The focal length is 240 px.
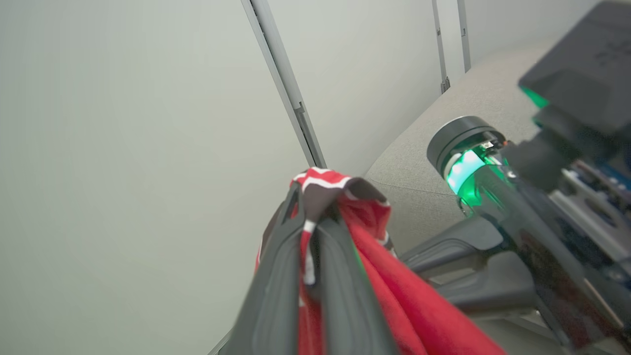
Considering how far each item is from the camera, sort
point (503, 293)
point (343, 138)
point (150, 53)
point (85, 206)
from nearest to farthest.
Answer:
point (503, 293) < point (85, 206) < point (150, 53) < point (343, 138)

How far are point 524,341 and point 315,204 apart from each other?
2.115 ft

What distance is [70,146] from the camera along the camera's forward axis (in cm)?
39.9

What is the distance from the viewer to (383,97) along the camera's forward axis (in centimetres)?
103.2

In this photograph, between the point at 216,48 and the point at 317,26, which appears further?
the point at 317,26

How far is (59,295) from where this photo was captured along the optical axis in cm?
39.9

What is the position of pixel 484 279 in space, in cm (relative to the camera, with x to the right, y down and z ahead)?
(7.0, 4.6, 9.7)

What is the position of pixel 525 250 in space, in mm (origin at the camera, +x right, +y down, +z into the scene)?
(87, 34, 96)

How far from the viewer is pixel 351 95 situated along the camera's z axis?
89.2 centimetres

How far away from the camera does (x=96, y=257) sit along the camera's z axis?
434mm

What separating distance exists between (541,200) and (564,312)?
0.042 meters

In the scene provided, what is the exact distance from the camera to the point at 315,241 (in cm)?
7.6

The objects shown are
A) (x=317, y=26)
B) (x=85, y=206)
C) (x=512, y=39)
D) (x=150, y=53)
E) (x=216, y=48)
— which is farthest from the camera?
(x=512, y=39)

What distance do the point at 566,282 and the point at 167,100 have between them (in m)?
0.606

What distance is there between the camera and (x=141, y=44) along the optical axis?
457mm

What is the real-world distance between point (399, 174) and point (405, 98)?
2.620 feet

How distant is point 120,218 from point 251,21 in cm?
54.2

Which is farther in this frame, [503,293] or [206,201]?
[206,201]

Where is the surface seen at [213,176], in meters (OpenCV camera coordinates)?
(-0.247, 0.016, 0.576)

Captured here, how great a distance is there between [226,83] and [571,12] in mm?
1247

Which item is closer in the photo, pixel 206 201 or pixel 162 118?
pixel 162 118

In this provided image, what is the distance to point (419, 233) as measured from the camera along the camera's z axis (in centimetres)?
46.0

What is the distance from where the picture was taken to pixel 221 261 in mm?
606
